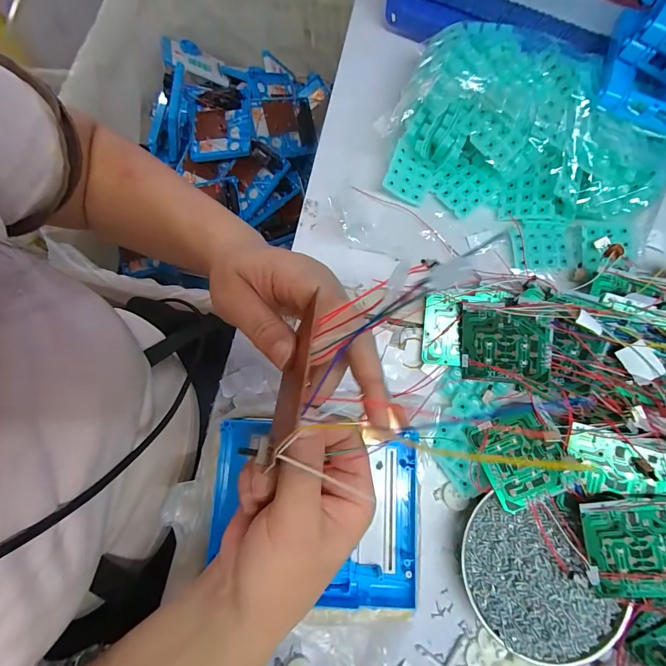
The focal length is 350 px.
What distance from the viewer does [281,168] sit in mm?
758

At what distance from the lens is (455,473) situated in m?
0.310

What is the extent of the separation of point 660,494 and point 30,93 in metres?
0.543

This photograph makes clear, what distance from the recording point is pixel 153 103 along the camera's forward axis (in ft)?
3.036

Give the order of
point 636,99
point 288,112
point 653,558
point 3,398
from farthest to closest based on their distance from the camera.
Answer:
point 288,112 > point 636,99 > point 653,558 > point 3,398

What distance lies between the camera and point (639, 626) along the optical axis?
27.0cm

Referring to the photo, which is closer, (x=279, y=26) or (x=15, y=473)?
(x=15, y=473)

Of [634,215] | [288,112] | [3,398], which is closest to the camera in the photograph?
[3,398]

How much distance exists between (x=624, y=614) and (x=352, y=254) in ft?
1.253

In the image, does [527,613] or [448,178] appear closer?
[527,613]

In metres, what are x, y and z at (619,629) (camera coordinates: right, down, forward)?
(0.228, 0.235, 0.274)

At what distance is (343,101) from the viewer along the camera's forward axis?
0.418 m

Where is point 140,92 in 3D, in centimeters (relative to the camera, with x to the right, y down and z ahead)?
(-48.2, -60.5, 89.5)

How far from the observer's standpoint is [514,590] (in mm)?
284

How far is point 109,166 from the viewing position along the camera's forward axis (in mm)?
283

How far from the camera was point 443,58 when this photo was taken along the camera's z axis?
1.076ft

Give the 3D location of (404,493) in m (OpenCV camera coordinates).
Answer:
(0.061, 0.134, 0.294)

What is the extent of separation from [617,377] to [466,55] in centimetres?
31.5

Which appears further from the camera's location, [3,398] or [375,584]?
[375,584]

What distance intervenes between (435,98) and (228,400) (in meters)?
0.347

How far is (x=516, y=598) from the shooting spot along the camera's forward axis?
0.282 m

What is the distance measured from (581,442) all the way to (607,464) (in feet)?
0.078

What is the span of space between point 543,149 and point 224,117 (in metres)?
0.711
